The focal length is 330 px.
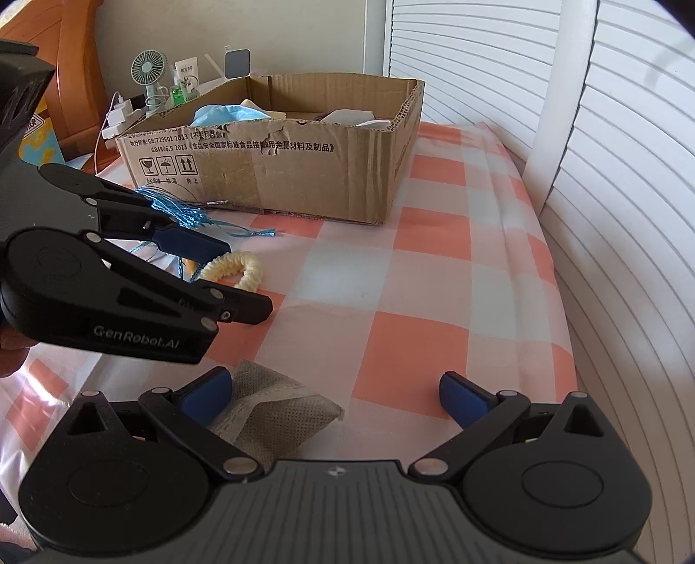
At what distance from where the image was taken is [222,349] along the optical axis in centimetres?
17.0

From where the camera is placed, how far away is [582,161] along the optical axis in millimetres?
226

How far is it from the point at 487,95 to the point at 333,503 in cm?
55.0

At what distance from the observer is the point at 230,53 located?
1.901ft

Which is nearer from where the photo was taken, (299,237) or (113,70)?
(299,237)

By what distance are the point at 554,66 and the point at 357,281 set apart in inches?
12.18

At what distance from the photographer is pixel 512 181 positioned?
0.967 ft

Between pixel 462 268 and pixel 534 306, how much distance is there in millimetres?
54

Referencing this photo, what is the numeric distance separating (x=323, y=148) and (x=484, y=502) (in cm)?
20.1

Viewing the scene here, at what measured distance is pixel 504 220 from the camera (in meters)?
0.244

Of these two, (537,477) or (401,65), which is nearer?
(537,477)

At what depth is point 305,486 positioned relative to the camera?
0.055 m

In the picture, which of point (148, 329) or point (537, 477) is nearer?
point (537, 477)

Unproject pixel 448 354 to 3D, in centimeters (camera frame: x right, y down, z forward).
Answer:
(5.8, 3.0, 16.2)

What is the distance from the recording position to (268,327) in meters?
0.180

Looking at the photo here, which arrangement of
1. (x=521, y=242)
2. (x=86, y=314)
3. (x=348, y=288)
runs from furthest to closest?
(x=521, y=242) > (x=348, y=288) > (x=86, y=314)

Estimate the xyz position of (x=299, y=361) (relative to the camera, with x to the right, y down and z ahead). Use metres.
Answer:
(-0.020, 0.033, 0.164)

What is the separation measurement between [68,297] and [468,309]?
0.191 meters

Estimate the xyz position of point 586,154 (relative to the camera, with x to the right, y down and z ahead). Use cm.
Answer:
(23.7, -13.7, 21.9)

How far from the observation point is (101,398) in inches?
3.16

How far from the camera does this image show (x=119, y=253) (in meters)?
0.106

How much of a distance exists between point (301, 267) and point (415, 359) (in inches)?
3.76

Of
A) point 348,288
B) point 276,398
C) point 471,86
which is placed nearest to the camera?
point 276,398
